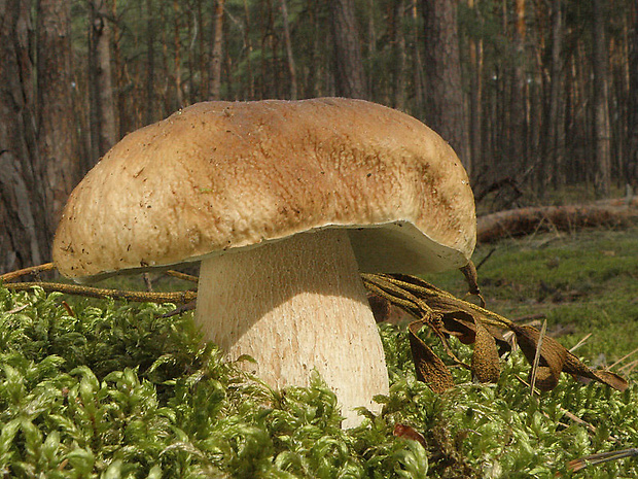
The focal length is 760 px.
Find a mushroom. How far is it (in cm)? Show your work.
Location: (279, 228)
Opposite edges: (66, 206), (473, 246)
Span in the image = sqrt((473 - 66)**2 + (246 - 206)**2) = 409 px
Actual span ~ 12.6 cm
Distance = focal length * actual span / span in the image = 760 * 12.6 / 409 = 23.4 cm
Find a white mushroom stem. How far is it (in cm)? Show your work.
Location: (296, 315)
Opposite edges: (212, 258), (387, 379)
Span in the image = sqrt((387 - 212)**2 + (379 - 258)**2) = 213 px
Actual span ~ 7.0 cm
Distance = focal length * actual span / span in the image = 760 * 7.0 / 213 = 25.0 cm
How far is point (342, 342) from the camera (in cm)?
25.0
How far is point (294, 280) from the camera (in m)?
0.252
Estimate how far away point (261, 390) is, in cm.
23.8
